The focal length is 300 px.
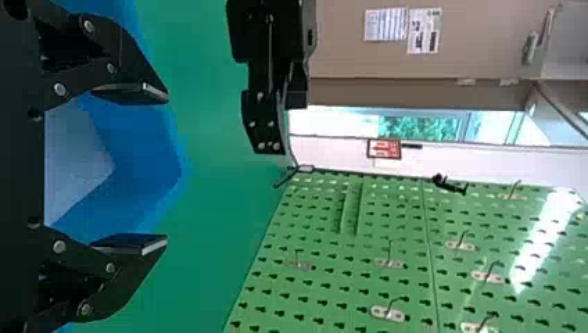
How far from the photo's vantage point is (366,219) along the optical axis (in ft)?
3.22

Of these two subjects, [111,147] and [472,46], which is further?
[472,46]

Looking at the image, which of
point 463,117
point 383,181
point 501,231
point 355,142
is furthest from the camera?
point 463,117

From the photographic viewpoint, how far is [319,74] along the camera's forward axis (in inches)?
102.72

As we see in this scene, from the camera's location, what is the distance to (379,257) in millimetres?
855

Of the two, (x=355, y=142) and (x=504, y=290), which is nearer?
(x=504, y=290)

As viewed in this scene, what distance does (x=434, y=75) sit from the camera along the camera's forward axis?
7.643ft

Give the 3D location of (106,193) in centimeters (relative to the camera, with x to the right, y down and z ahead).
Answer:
(-22.3, 2.9, 35.0)

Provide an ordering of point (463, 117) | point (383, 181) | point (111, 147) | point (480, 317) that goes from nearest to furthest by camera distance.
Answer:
point (111, 147), point (480, 317), point (383, 181), point (463, 117)

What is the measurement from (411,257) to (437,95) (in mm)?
1960

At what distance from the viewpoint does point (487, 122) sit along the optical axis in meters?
3.33

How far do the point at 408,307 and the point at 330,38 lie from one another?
2.21 metres

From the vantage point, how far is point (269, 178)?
982 mm

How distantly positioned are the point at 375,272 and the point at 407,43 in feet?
6.65

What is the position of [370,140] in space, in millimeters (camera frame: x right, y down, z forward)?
(411, -155, 1632)

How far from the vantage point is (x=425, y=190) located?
1.07 metres

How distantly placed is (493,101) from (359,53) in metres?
1.10

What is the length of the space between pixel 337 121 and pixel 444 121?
4.131ft

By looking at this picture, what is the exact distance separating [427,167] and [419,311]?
823mm

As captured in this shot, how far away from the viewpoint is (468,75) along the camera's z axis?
2254 mm

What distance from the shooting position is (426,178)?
112.9 cm

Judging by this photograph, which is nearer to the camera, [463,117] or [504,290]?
[504,290]

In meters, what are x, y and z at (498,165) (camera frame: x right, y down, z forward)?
(0.923, -0.016, 1.349)
